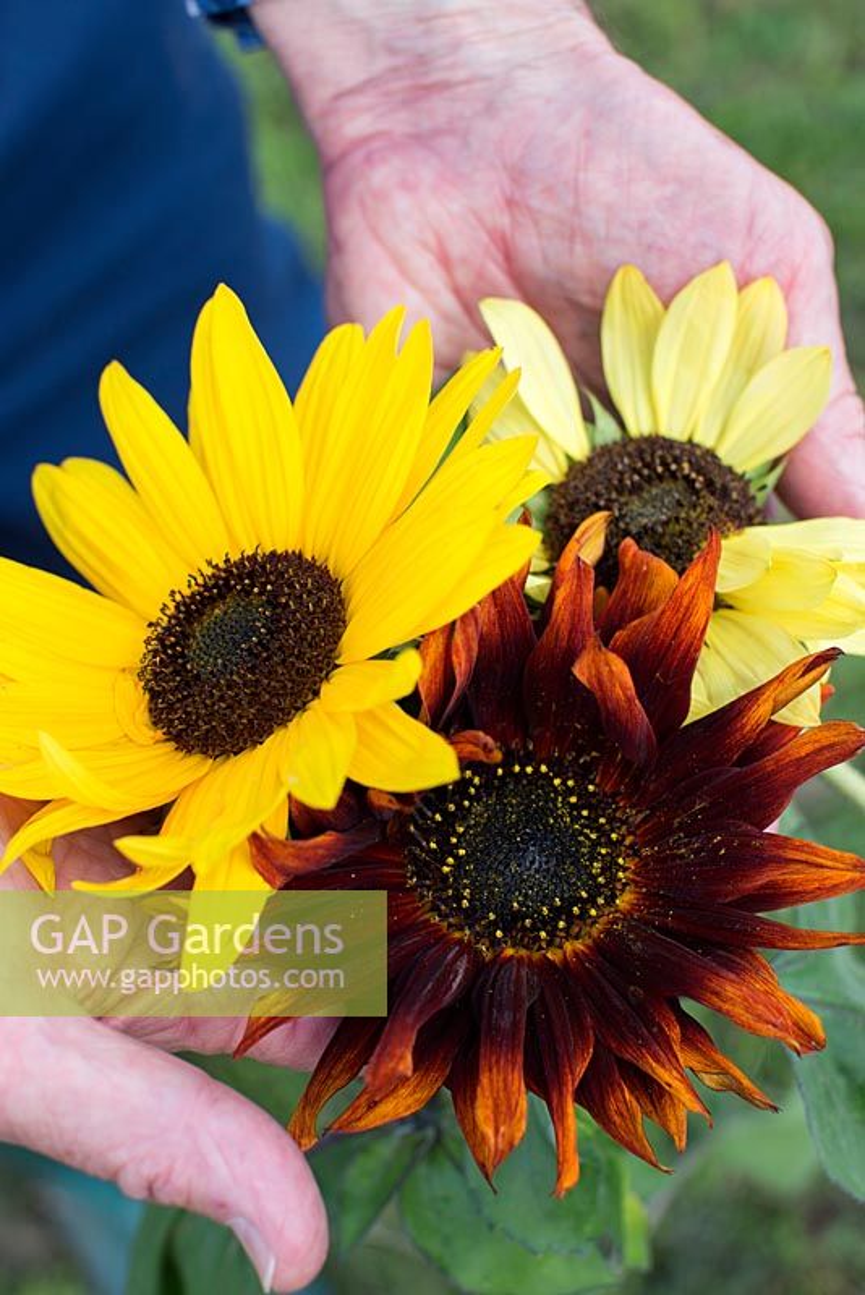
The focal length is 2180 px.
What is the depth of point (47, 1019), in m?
0.43
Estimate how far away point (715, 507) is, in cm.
48.2
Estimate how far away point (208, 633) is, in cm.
44.4
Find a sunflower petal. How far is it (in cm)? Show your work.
Position in the image: (245, 429)
Edges: (216, 290), (271, 546)
Span in pixels = sqrt((271 - 216)**2 + (546 - 290)**2) = 262 px
Real span ~ 5.4 cm
Distance = focal length * real span / span in pixels = 2180 * 5.4 / 262 = 44.9 cm
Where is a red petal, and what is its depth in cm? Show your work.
Position in the image: (561, 1067)
Edges: (551, 965), (562, 1195)
Span in pixels = sqrt((562 - 551)**2 + (1195 - 965)**2) = 230 px
Real span ~ 4.2 cm
Distance = focal length * real span / span in pixels = 2180 * 4.2 / 230 = 39.8 cm
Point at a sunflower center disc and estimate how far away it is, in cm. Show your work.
Position in the image: (519, 853)
Edges: (407, 858), (630, 849)
Span in pixels = sqrt((630 - 407)**2 + (858 - 849)**2) = 223 px
Real span ~ 4.3 cm
Distance = focal length * real span / span in pixels = 2180 * 4.3 / 223 = 42.0 cm
